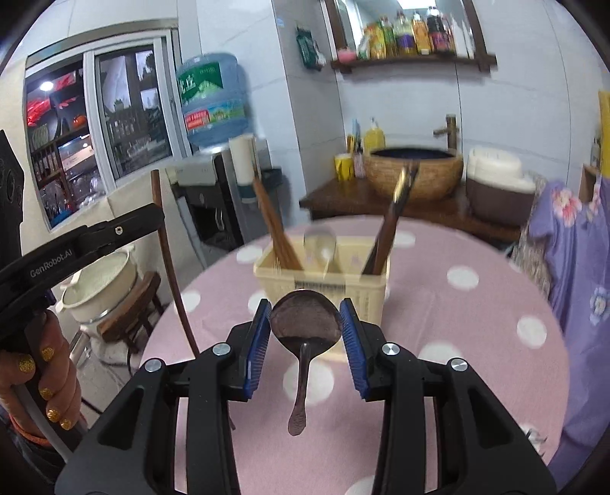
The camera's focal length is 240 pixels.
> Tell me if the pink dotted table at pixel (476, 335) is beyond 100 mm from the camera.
Yes.
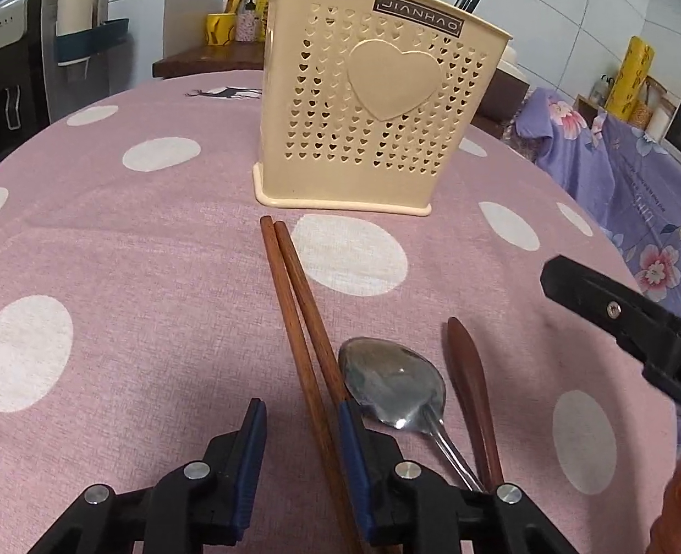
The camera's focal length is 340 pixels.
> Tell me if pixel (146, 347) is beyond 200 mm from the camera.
No.
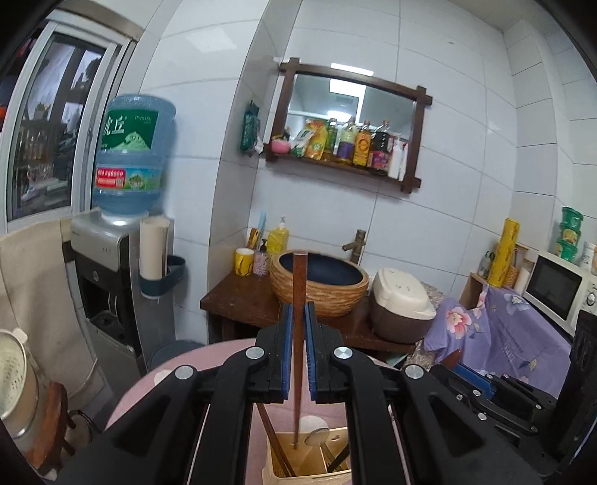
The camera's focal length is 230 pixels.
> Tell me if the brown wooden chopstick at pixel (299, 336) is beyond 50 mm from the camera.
Yes.
